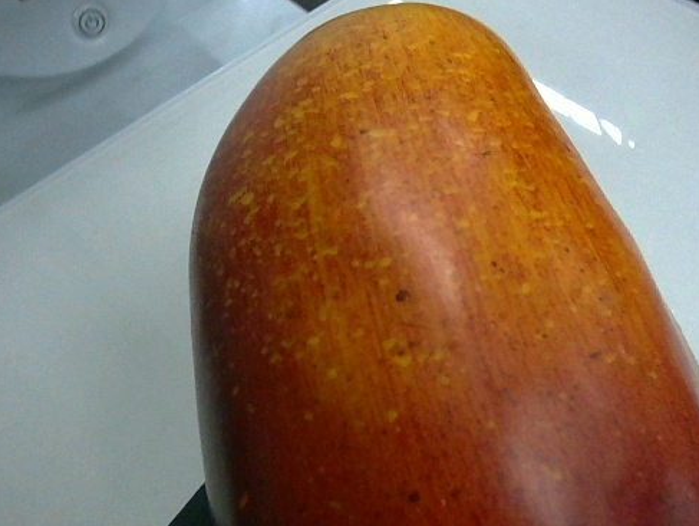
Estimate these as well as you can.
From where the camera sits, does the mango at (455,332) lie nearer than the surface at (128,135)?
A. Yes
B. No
A
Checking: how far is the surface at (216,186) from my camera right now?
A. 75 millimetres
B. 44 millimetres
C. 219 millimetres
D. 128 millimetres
A
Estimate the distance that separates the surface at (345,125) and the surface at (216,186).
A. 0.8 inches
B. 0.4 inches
A
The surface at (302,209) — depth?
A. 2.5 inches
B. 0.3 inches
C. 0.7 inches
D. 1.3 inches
A
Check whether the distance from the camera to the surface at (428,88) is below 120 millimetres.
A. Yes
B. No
A
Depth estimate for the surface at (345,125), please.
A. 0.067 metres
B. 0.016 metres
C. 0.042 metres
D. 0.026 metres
A
